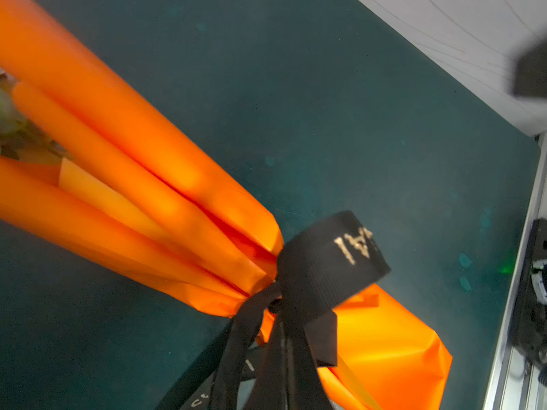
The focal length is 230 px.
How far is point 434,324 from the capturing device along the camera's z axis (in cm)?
25.5

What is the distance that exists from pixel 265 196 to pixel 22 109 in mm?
188

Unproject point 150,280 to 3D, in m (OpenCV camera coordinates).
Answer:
(-0.099, 0.057, 0.196)

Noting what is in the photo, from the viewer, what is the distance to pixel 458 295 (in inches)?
10.69

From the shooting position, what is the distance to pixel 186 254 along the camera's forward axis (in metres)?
0.182

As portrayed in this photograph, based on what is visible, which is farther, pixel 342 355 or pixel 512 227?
pixel 512 227

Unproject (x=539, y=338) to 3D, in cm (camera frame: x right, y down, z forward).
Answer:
(32.0, 15.0, 26.1)

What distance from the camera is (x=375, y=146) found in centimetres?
31.9

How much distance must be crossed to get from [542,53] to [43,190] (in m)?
0.664

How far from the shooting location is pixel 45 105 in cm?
14.2

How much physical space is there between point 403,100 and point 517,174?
22.4 cm

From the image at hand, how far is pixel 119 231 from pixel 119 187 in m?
0.033

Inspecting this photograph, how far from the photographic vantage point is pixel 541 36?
1.103 ft

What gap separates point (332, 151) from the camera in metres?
0.301

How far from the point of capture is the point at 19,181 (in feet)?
0.519

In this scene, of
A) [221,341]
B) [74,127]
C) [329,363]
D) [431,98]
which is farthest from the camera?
[431,98]

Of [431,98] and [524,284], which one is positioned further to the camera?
[431,98]
